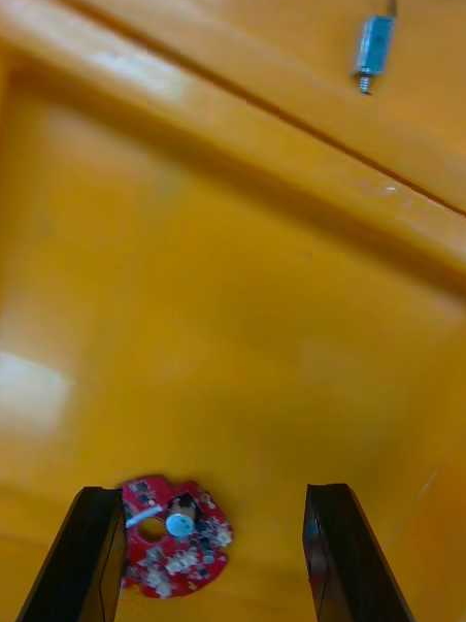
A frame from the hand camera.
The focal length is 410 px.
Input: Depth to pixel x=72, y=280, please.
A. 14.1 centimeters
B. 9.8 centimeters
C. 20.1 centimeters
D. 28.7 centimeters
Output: C
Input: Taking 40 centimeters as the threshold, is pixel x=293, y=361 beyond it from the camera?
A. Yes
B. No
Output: B
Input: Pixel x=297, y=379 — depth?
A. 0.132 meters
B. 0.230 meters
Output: B
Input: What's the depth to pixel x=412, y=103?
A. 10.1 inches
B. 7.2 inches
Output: B
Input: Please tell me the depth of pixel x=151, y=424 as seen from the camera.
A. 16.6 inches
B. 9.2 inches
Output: B
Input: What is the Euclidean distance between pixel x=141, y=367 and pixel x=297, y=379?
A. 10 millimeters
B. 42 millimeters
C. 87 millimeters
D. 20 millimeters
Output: C
